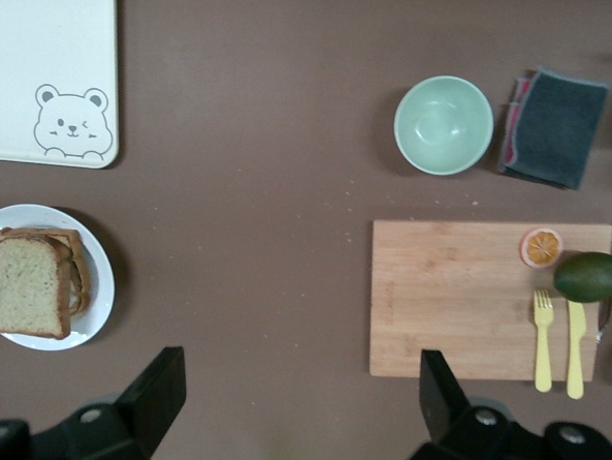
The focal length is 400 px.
- Where does the cutting board at <452, 284> sit laterally compared with the fingertips in mm? Leave out the unit. Use signs: + is left.
= -185
- How far should the end effector advance along its axis to be level with the cutting board at <452, 284> in mm? Leave out the unit.
= 395
